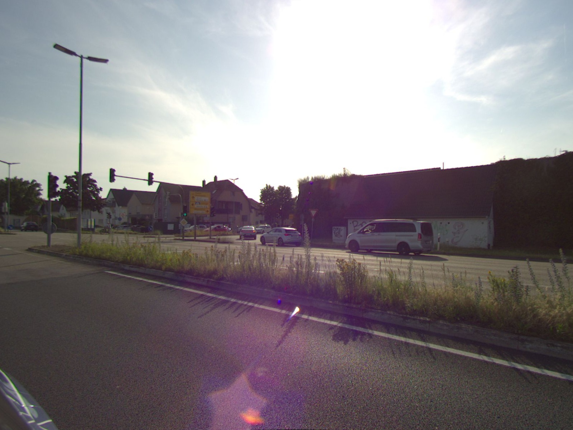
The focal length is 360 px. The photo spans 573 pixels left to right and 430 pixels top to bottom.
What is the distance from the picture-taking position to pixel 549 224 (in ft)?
79.8

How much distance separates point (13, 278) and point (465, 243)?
26370mm

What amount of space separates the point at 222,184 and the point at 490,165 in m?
56.4

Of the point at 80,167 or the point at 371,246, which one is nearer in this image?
the point at 80,167

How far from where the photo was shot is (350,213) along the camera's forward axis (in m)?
33.3

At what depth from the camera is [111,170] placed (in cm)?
3091

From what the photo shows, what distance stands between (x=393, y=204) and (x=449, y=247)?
8.79 meters

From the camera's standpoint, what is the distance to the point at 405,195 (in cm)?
3094

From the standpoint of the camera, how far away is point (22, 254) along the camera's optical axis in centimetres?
1725

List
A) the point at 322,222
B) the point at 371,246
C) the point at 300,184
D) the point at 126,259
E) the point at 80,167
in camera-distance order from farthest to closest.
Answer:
the point at 300,184, the point at 322,222, the point at 371,246, the point at 80,167, the point at 126,259

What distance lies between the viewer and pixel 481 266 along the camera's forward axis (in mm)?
13275

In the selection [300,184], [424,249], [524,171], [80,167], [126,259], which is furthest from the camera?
[300,184]

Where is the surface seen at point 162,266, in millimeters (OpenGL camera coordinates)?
(-3380, -1374, -9923)

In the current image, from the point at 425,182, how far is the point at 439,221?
4.40 metres

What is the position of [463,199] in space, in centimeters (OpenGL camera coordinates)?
(1368, 116, -2707)

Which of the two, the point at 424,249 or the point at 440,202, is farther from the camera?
the point at 440,202

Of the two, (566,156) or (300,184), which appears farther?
(300,184)

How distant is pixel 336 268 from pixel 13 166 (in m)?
48.3

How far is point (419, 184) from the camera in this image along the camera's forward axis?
3077cm

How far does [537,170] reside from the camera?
2535 cm

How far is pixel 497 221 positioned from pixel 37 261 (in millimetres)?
28538

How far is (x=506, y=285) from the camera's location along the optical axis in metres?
8.20

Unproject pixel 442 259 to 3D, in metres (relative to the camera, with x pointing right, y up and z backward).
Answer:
(7.61, -2.09, -17.13)
